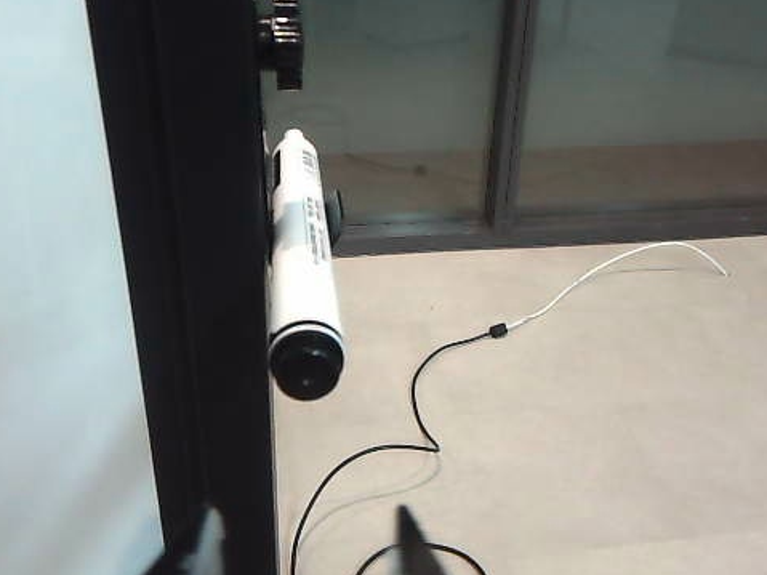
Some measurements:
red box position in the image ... Not visible.
